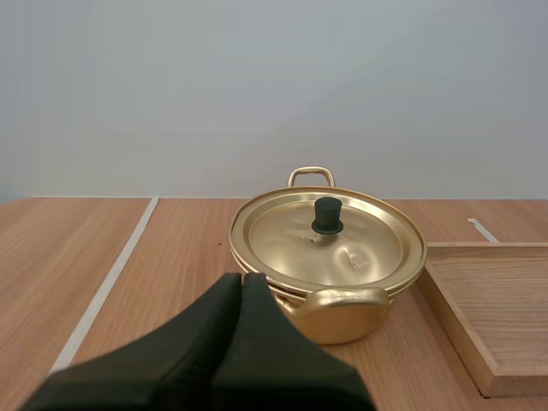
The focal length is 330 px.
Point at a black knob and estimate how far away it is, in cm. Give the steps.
Pixel: (325, 215)
Edges: (327, 196), (327, 235)
Apparent size = 235 - 196 = 39 px
True size ≈ 3.3 cm
Depth = focal length * true size / apparent size = 330 * 3.3 / 39 = 27.9 cm
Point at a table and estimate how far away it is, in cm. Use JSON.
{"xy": [60, 257], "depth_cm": 35.8}
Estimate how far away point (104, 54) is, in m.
0.391
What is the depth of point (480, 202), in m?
0.505
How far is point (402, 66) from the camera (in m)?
0.412
